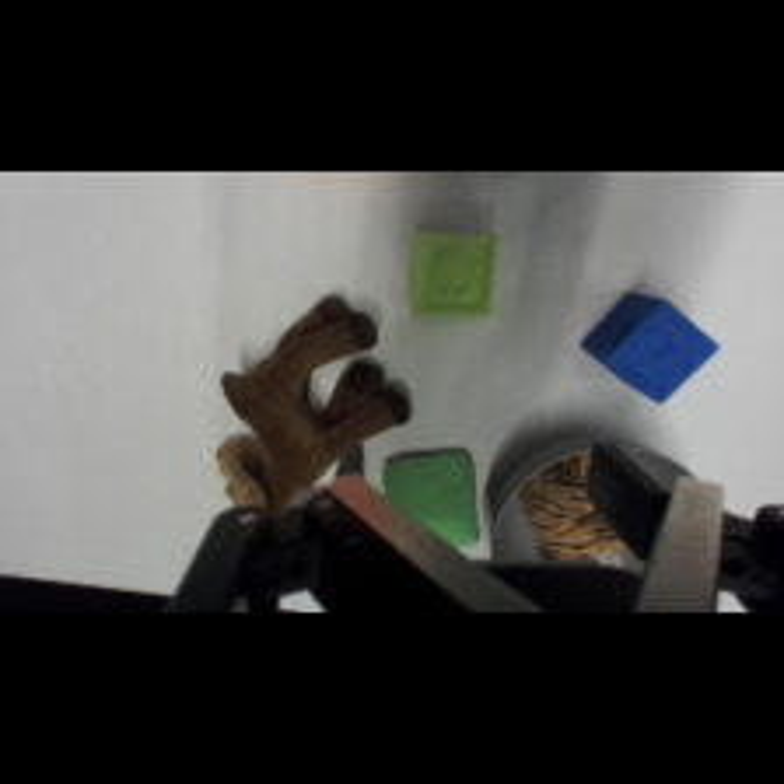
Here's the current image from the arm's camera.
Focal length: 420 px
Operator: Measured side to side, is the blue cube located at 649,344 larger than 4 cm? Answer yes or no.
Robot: yes
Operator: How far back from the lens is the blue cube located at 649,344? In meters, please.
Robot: about 0.298 m
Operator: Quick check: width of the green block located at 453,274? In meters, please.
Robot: about 0.056 m
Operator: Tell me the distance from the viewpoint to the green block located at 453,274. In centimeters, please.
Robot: about 29.3 cm
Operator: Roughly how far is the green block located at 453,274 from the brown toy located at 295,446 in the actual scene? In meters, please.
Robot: about 0.177 m
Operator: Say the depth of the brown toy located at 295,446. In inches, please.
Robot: about 13.2 in
